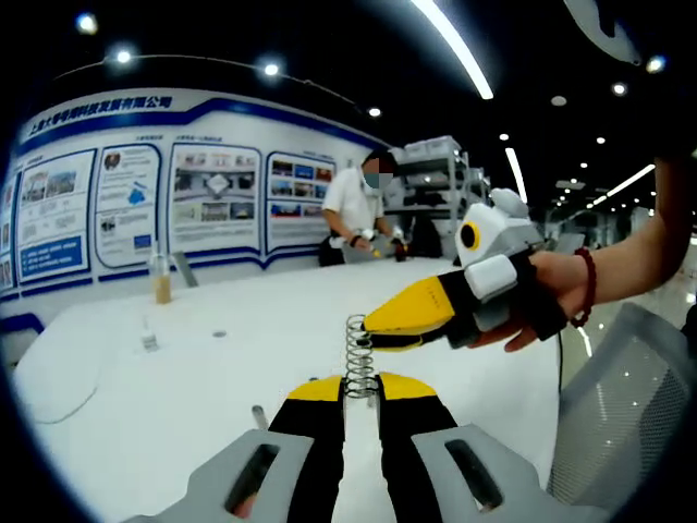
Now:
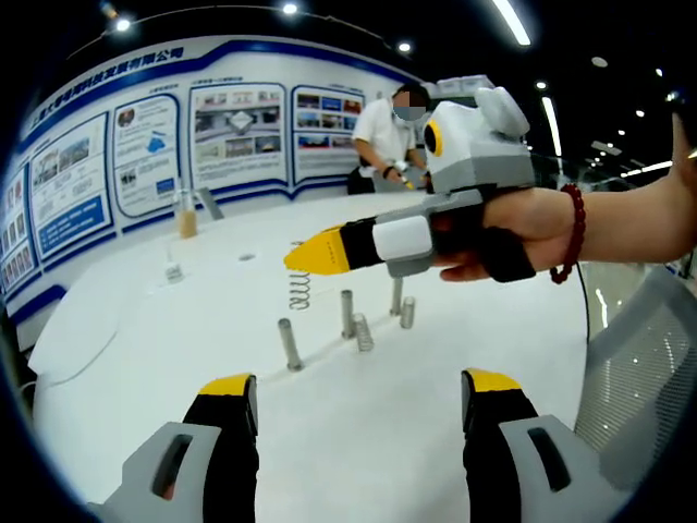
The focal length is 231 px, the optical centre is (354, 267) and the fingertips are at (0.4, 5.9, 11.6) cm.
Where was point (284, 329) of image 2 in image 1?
[258, 415]
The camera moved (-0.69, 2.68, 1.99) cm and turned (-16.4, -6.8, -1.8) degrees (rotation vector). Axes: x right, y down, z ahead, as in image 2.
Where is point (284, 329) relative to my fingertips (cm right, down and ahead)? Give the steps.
In image 1: (258, 415)
Lens distortion: too large to triangulate
Depth by eye ≈ 18.5 cm
Right of the camera ≈ -5.9 cm
Down from the camera ≈ 5.3 cm
From the fingertips = (right, down, depth) - fingertips = (-5.9, 5.3, 18.5) - (0.4, 5.9, 11.6) = (-6.3, -0.6, 6.9) cm
Between the fingers? no
